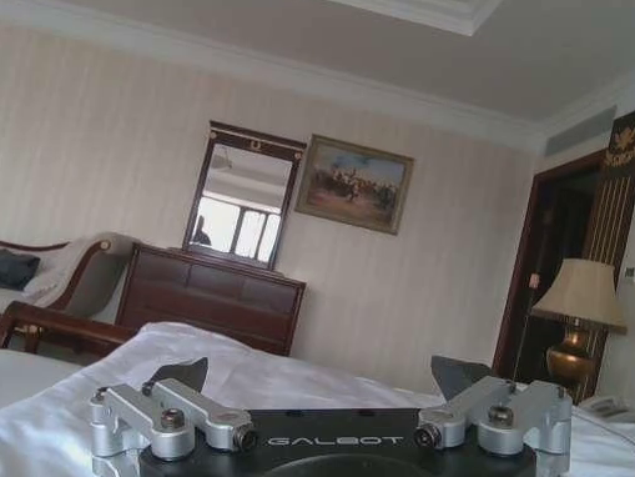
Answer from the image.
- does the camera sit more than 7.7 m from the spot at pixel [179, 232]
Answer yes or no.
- No.
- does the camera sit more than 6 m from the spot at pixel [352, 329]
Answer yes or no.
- No.
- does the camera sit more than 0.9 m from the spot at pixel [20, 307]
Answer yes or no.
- Yes.
